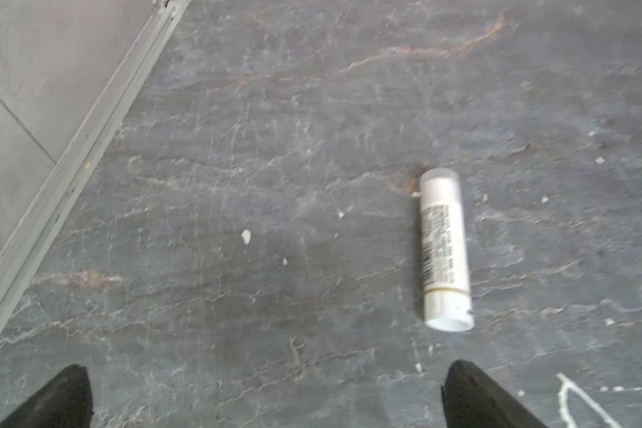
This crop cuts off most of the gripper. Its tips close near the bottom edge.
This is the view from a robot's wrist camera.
- Tell me whether the white labelled tube seen at (444,249) is left or right of the end effector.
- right
- how far in front of the tool tip is the white labelled tube seen at (444,249), along the approach
Measure in cm.
- approx. 12.3 centimetres
